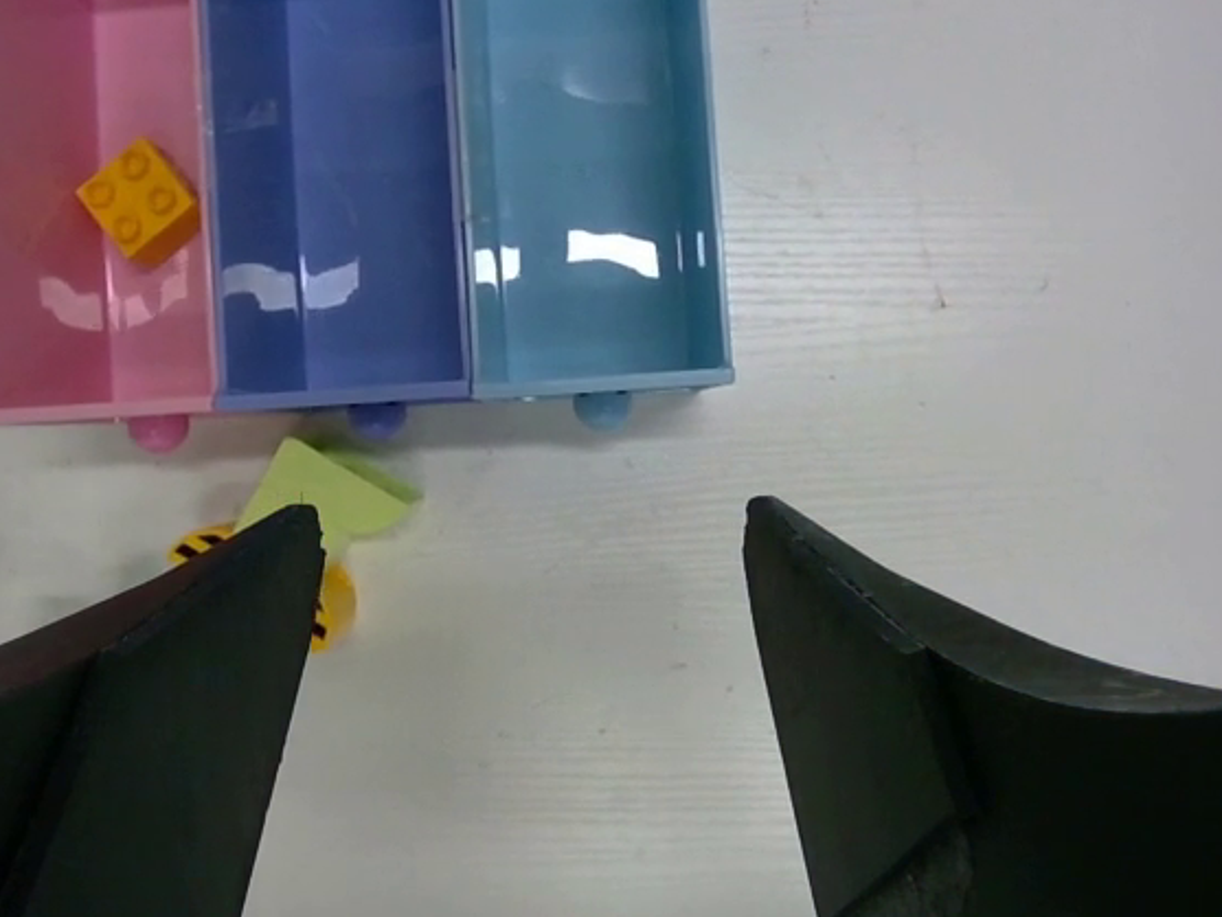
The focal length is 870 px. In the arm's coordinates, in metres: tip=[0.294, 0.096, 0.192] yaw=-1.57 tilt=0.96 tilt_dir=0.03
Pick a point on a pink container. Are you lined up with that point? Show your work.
Pink container: at (82, 62)
Spot straight below the gripper: (570, 500)
Error right in the image: about -0.176 m
Error up in the image: about 0.162 m
Image right, in the arm's axes = (cos(yaw), sin(yaw)) = (cos(-1.57), sin(-1.57)) = (0.001, -1.000)
Image up, in the arm's axes = (-sin(yaw), cos(yaw)) = (1.000, 0.001)
Move = error right * image right + error up * image up = -0.176 * (0.001, -1.000) + 0.162 * (1.000, 0.001) = (0.162, 0.176) m
Goal = tip + move = (0.294, 0.096) + (0.162, 0.176) = (0.456, 0.272) m
Distance to move = sqrt(0.162^2 + 0.176^2) = 0.239 m
Lined up (within 0.02 m)? 0.239 >= 0.02, so no
